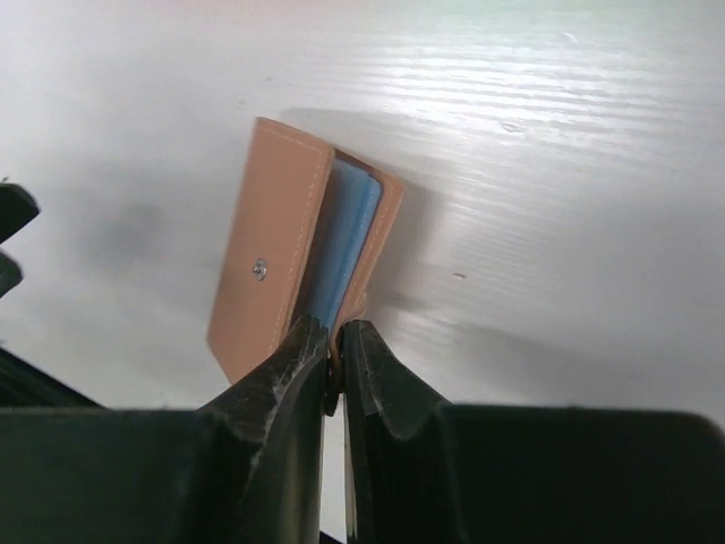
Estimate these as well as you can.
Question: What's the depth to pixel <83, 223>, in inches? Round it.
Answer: 11 in or so.

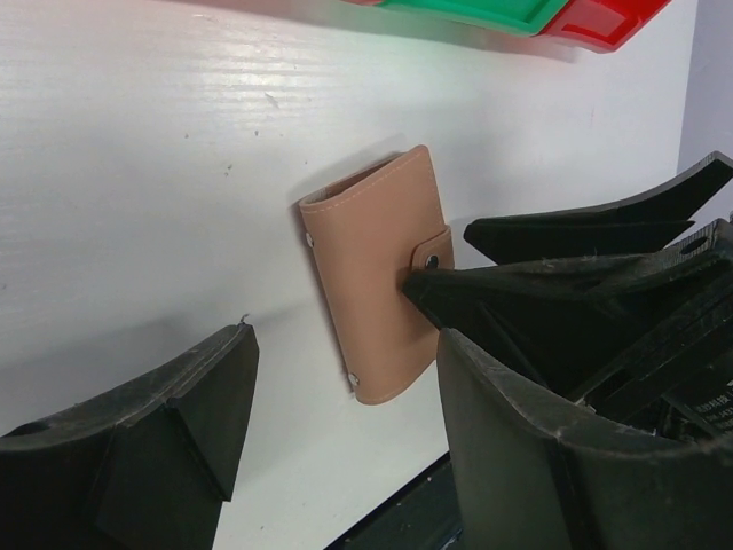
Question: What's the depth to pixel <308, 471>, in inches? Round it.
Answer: 9 in or so.

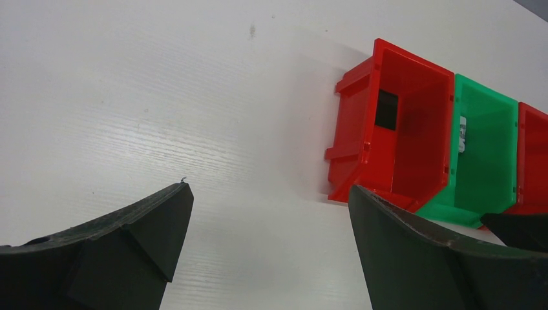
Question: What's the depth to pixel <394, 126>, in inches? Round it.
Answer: 16 in or so.

